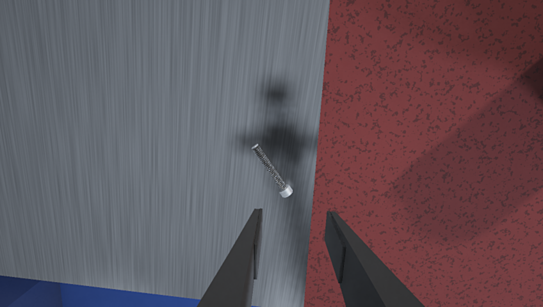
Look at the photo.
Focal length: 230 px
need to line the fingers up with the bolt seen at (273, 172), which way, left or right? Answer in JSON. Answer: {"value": "left"}
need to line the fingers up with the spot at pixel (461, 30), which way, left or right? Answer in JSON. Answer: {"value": "right"}
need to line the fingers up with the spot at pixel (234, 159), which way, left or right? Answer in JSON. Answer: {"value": "left"}
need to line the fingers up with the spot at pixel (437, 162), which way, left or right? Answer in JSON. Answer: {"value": "right"}
